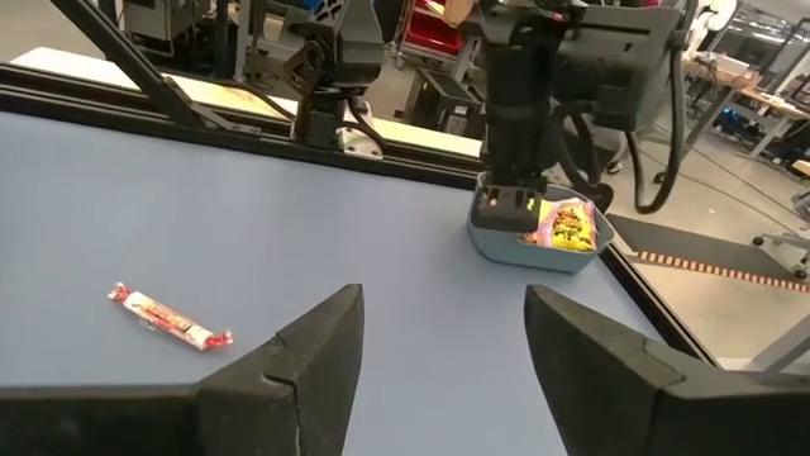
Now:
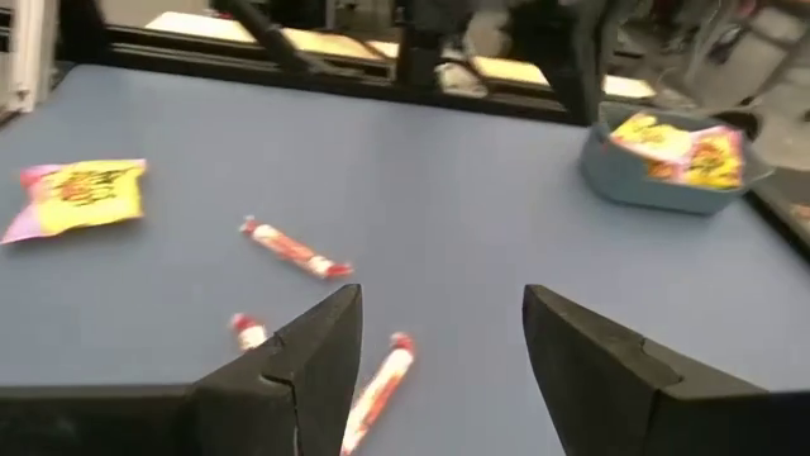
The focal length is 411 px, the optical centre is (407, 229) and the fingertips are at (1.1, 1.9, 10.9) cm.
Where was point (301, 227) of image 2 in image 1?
[180, 293]
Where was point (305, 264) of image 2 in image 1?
[181, 334]
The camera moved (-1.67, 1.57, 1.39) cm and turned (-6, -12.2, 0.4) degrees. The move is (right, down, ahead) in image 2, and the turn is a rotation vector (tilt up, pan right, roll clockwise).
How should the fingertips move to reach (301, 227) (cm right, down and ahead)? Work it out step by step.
Match in image 1: (180, 293)
Lens distortion: small
Without the rotation = (180, 293) rotated by (6, 12.2, -0.4) degrees = (286, 247)
Disparity in y = 247 - 227 = 20 px
Pixels from centre = 247 - 229 = 18 px
Depth = (focal length × move down - pixels from centre × move ahead) / disparity = (411 × 1.57 - 18 × 1.39) / 20 = (645.27 - 25.02) / 20 = 620.25 / 20 = 31.0 cm
Right of the camera = (x - centre x) × depth / focal length = (301 - 407) × 31.0 / 411 = -8.0 cm
Down from the camera = (y - centre y) × depth / focal length = (227 - 229) × 31.0 / 411 = -0.2 cm
From the fingertips = (right, down, depth) - fingertips = (-8.0, -0.2, 31.0) - (1.1, 1.9, 10.9) = (-9.1, -2.1, 20.1) cm
If I closed now, would that point be between the fingertips? no
